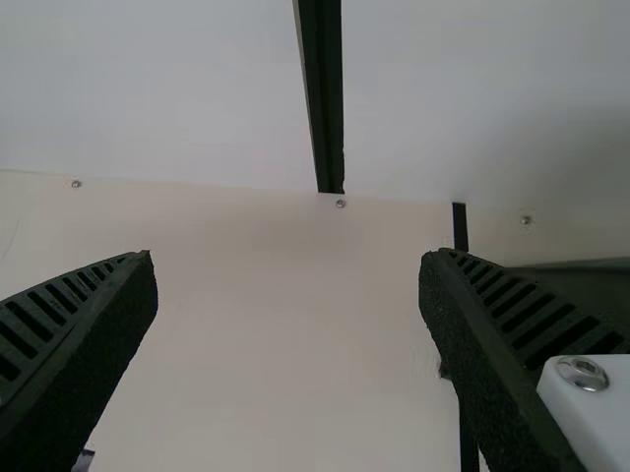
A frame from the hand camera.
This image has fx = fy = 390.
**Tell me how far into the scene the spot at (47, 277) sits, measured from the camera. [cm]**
53 centimetres

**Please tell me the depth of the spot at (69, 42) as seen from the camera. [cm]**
42 centimetres

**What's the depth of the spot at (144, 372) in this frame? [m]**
0.45 metres

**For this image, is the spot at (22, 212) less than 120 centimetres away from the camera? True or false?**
true

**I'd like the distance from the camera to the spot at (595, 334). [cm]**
7 centimetres

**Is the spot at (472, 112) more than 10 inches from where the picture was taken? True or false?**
true

